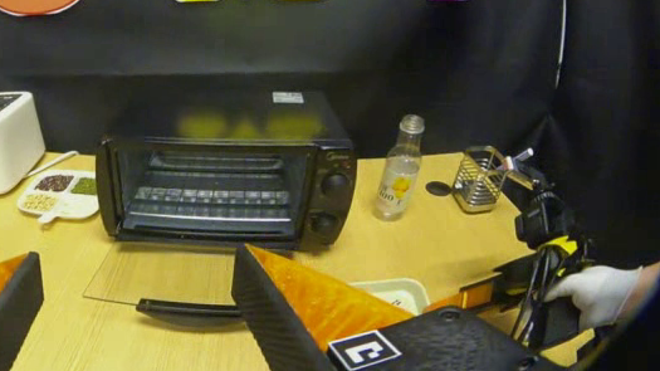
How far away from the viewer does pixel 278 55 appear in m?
0.764

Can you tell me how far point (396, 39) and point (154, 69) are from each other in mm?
520

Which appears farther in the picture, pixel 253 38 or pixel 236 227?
pixel 253 38

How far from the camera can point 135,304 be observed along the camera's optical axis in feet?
1.407

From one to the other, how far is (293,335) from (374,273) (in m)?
0.455

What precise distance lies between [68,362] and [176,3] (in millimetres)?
720

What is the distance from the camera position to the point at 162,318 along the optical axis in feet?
1.292

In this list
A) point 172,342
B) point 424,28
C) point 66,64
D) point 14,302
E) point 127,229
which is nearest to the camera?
point 14,302

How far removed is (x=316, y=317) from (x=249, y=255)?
48 mm

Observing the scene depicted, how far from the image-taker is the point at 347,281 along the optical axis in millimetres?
530

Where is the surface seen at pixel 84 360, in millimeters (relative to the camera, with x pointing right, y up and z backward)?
(-222, -232, -341)

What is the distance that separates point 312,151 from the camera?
1.543 ft

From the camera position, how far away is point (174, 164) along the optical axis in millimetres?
627

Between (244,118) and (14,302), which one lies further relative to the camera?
(244,118)

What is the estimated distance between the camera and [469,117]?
0.967 meters

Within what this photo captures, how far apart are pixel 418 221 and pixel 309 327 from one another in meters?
0.564

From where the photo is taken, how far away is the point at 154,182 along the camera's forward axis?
57.3cm

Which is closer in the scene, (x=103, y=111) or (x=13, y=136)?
(x=13, y=136)

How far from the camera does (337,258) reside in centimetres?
56.4

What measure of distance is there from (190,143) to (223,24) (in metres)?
0.410

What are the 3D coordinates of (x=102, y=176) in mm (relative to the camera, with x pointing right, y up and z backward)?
(-280, 4, -445)

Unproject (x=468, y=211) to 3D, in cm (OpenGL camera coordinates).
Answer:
(25.0, -6.4, -68.3)

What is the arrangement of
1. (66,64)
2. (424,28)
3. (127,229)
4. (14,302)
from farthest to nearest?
(424,28) → (66,64) → (127,229) → (14,302)
